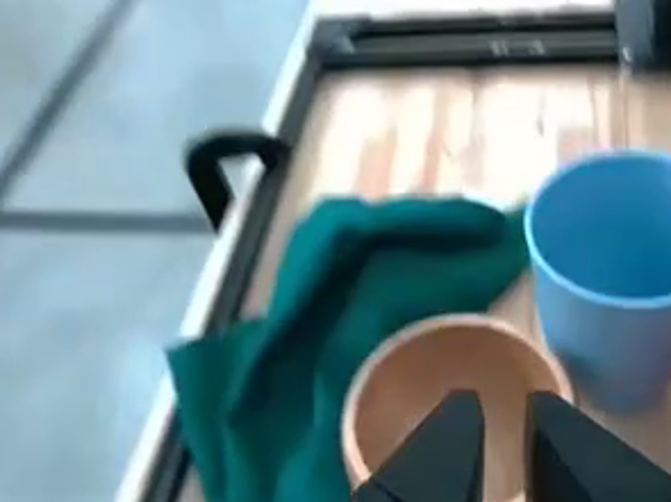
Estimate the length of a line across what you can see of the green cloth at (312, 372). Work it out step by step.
Physical size ≈ 28.5 cm
Edges: (200, 483), (484, 204)
Size in the image = sqrt((484 - 200)^2 + (483 - 204)^2) = 398 px
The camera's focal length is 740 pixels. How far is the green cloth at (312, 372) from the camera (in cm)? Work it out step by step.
Distance from the camera = focal length * physical size / size in the image = 740 * 28.5 / 398 = 53.0 cm
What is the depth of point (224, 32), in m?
2.51
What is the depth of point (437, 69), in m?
0.76
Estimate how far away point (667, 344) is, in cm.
27.8
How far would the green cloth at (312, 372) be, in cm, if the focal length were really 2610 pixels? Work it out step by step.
Distance from the camera = focal length * physical size / size in the image = 2610 * 28.5 / 398 = 186.9 cm
